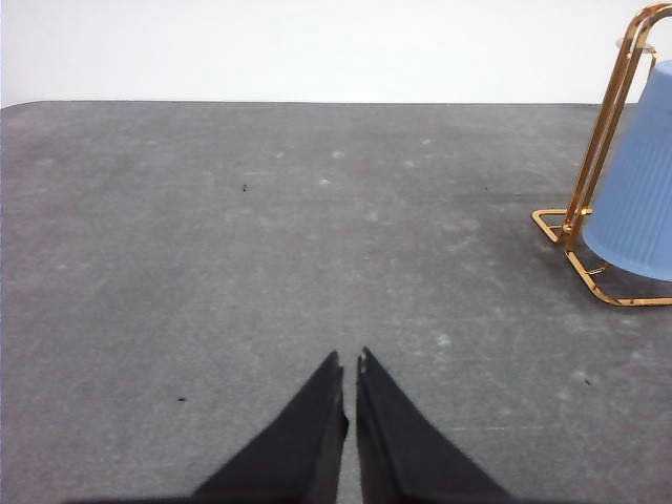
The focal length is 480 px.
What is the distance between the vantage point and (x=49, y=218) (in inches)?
15.76

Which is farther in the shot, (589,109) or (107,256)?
(589,109)

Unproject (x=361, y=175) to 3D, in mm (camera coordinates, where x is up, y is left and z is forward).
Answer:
(78, -12, 491)

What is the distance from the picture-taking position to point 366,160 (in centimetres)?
52.6

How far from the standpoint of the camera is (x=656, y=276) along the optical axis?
28.2 cm

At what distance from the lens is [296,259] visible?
0.361 m

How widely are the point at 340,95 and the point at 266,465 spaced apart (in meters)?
0.676

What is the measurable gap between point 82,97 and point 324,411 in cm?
73.7

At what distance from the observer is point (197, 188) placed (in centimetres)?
45.6

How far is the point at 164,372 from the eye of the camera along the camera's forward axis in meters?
0.266

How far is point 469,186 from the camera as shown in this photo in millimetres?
477

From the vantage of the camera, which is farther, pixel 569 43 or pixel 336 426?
pixel 569 43

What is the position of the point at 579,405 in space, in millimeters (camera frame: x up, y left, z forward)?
(-82, -121, 254)

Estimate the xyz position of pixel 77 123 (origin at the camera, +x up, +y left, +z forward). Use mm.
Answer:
(160, 340, 599)

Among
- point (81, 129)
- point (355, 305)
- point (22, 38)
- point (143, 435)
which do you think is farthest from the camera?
point (22, 38)

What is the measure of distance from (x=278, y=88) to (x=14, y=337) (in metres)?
0.504

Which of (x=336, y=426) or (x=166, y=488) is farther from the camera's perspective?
(x=166, y=488)

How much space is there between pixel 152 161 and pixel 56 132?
0.158 metres

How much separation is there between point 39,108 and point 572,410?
0.717 meters

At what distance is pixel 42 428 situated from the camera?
23.3cm

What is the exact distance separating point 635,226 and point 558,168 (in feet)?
0.839

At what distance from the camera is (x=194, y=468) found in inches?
8.58

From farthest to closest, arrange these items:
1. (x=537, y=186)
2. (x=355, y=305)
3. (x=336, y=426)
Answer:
1. (x=537, y=186)
2. (x=355, y=305)
3. (x=336, y=426)
